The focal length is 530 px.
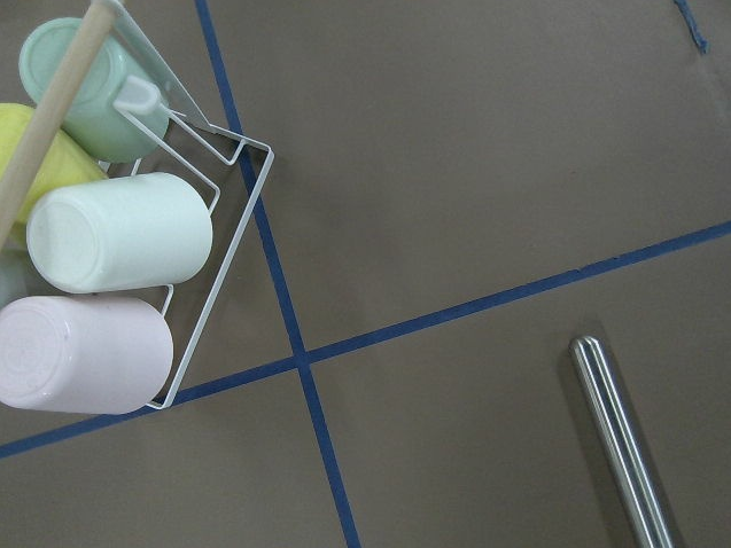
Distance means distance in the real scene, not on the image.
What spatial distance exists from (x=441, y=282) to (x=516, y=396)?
0.350ft

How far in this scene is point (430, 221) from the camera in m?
0.440

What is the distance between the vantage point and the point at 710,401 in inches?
16.24

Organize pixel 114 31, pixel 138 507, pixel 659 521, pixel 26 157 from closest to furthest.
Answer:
1. pixel 26 157
2. pixel 114 31
3. pixel 659 521
4. pixel 138 507

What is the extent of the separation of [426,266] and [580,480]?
0.664 ft

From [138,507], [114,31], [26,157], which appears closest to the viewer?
[26,157]

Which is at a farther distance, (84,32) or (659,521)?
(659,521)

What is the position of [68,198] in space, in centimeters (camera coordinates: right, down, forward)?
(-15.5, -3.9, 27.9)

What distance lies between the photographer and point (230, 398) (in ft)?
1.389

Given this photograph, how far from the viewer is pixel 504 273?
1.418 feet

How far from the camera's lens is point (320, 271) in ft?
1.433

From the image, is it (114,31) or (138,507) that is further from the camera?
(138,507)

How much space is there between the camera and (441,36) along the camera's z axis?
1.524 ft

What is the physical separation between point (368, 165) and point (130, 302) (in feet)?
0.716

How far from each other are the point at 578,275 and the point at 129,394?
340mm

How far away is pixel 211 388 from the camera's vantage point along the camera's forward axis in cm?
42.5

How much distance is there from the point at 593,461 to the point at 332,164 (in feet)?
1.033

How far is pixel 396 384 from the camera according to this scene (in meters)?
0.421

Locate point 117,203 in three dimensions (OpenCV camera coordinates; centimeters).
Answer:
(-13.6, -3.9, 29.3)

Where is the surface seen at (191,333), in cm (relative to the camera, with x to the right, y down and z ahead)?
(-14.1, 4.8, 43.1)

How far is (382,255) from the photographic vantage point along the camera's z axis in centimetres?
43.7

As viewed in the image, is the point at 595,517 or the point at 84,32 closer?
the point at 84,32

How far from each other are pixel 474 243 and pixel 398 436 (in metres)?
0.166
